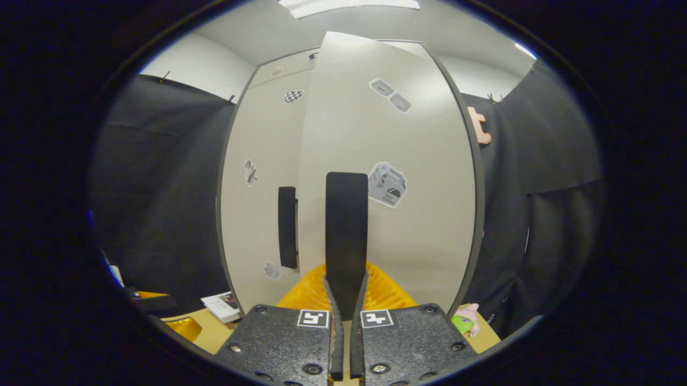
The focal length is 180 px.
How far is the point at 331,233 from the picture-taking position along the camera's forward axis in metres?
0.109

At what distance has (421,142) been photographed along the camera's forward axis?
185mm

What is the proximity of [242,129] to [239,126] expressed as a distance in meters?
0.020

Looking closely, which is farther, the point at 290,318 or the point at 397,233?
the point at 397,233

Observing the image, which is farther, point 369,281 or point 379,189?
point 379,189

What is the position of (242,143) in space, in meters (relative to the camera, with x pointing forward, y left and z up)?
(0.318, 0.229, 0.135)

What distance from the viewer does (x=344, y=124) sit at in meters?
0.165

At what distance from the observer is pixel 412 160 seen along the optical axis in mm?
181

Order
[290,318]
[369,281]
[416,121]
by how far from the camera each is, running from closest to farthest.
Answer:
[290,318] < [369,281] < [416,121]

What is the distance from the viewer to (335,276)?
0.107 metres

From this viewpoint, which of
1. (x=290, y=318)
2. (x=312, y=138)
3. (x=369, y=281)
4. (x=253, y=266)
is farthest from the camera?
(x=253, y=266)

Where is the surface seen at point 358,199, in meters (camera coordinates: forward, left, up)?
(0.109, -0.009, -0.001)

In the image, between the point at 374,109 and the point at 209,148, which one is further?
the point at 209,148

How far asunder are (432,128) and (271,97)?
0.355m

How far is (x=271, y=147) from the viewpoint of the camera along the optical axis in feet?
0.985

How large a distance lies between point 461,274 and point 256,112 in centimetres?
53.8

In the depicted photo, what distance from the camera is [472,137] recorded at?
20.7 centimetres

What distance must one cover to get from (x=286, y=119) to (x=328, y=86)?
0.543 ft

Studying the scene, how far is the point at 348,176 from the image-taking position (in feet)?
0.364

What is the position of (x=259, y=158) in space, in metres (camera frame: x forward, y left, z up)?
(0.305, 0.170, 0.088)

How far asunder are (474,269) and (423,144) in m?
0.239

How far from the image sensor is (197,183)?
71.7cm

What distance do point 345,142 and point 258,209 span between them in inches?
9.17
